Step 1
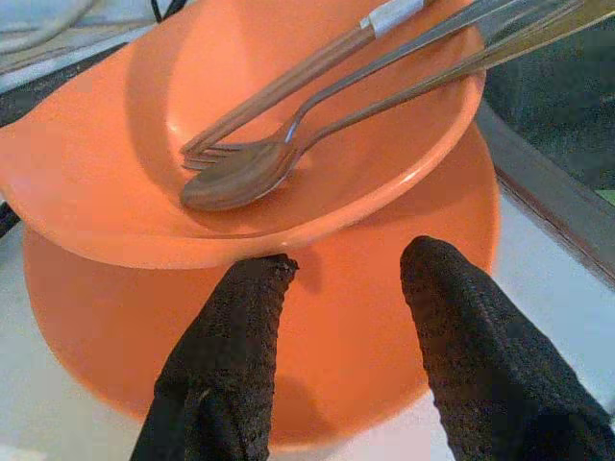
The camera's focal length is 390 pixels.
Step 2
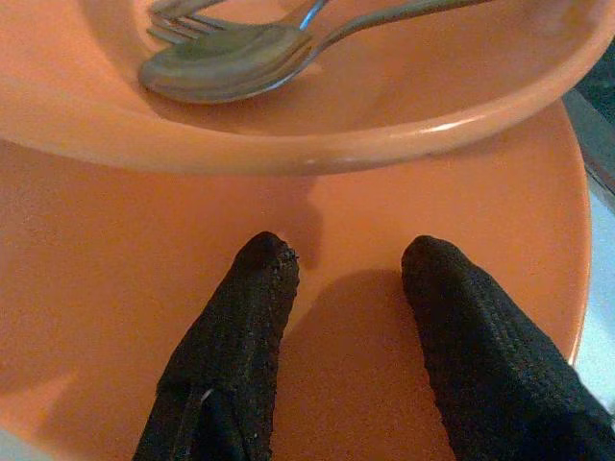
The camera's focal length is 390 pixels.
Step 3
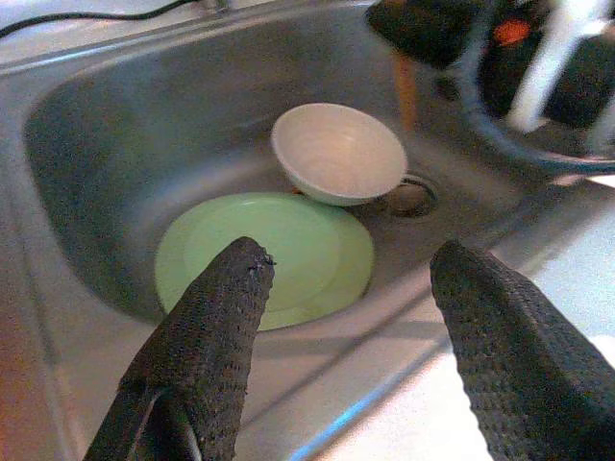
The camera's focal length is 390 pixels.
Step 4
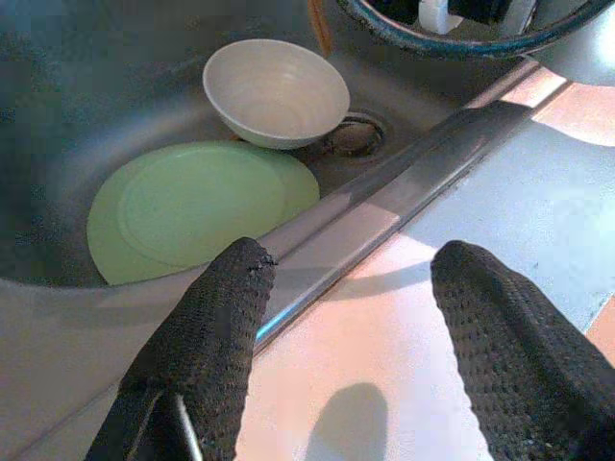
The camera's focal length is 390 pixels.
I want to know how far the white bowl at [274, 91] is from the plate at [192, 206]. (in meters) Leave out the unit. 0.164
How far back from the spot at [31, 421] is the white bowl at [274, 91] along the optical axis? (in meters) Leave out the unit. 0.330
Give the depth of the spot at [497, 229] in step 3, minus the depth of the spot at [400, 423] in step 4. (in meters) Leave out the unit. 0.081
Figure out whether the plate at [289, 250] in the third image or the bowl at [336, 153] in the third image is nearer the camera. plate
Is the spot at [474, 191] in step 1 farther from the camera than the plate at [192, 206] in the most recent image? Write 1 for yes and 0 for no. 0
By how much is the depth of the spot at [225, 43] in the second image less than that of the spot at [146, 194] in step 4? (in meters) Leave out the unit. 0.262
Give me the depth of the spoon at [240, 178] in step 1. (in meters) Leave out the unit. 0.163
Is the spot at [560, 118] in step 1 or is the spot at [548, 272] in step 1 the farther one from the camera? spot at [560, 118] in step 1
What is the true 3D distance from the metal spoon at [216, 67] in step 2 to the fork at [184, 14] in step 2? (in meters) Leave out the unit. 0.030
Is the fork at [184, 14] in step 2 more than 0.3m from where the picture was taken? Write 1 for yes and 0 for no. 0
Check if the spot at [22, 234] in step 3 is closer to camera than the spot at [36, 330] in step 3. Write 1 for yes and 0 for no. 0
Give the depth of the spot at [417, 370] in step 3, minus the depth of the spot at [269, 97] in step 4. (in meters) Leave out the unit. -0.281
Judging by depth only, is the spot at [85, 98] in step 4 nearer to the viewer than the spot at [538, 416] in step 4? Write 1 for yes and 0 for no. 0
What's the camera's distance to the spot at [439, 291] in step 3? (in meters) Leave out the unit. 0.098
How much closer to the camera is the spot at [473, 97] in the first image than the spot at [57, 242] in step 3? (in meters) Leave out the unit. 0.088
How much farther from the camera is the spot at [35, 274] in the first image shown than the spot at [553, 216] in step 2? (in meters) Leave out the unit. 0.044
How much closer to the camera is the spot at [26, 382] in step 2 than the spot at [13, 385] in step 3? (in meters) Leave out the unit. 0.068
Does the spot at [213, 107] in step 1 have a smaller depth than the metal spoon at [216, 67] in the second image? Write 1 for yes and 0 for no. 0
